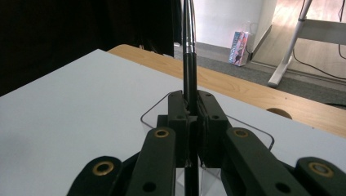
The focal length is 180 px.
Operator: depth of pixel [143, 36]
Robot: 1453 millimeters.
Operator: Can you tell how far the pen at [188, 61] is from the camera?
Robot: 112 millimeters.
Operator: Estimate how far pixel [297, 63] lies from pixel [321, 142] in the physical scene.
Robot: 1701 millimeters.
Operator: the depth at pixel [291, 61]?
Robot: 1671 millimeters.
Operator: Give me the range from the camera to pixel [291, 83].
Robot: 1469 millimeters.
Operator: which is deeper pixel [297, 63] or pixel [138, 100]
Robot: Pixel [297, 63].
Operator: In this image, is pixel [272, 181] over 21 millimeters away from the camera?
Robot: Yes.
Operator: What's the z-distance of pixel [321, 142] from the camera?
Robot: 274 millimeters.
